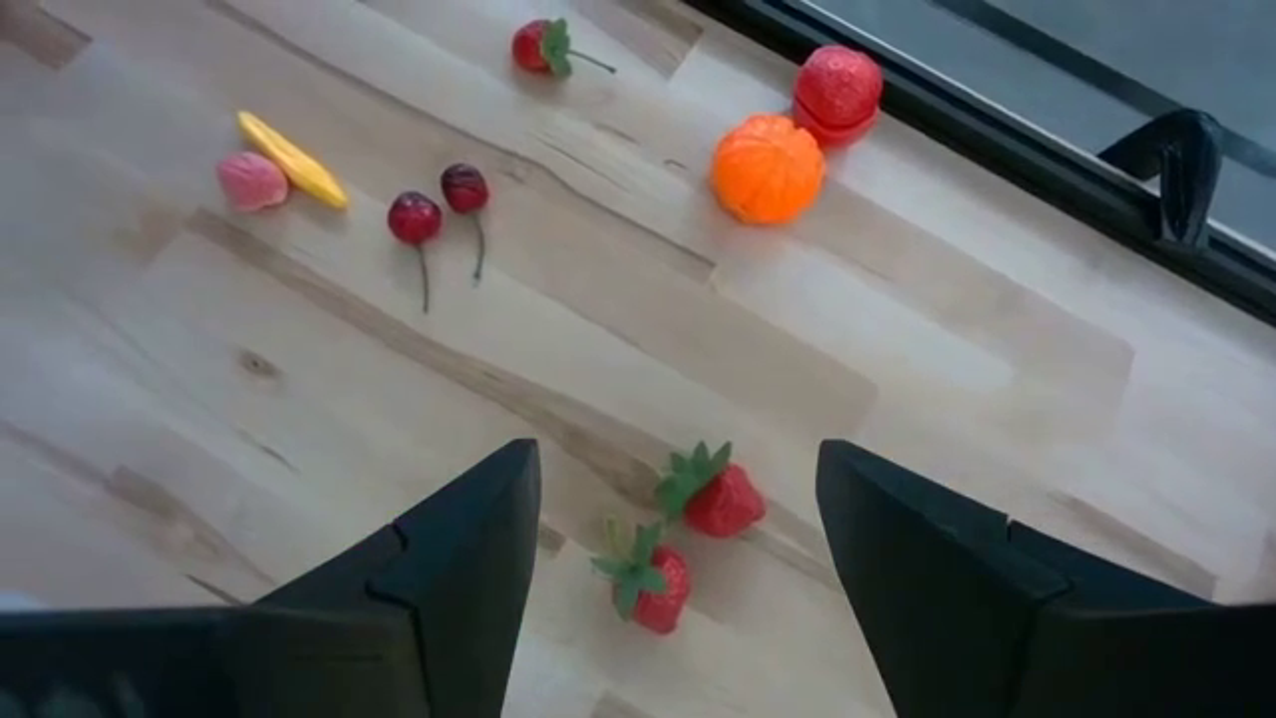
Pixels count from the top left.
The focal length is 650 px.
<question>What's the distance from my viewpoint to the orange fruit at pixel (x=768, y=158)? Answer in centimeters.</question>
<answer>The orange fruit at pixel (x=768, y=158) sits 29 cm from the camera.</answer>
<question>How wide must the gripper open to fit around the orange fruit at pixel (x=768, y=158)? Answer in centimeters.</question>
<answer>Width-wise, the orange fruit at pixel (x=768, y=158) comes in at 5 cm.</answer>
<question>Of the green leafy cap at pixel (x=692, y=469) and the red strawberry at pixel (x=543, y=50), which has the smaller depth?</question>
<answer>Between the green leafy cap at pixel (x=692, y=469) and the red strawberry at pixel (x=543, y=50), the one that comes first in depth is the green leafy cap.</answer>
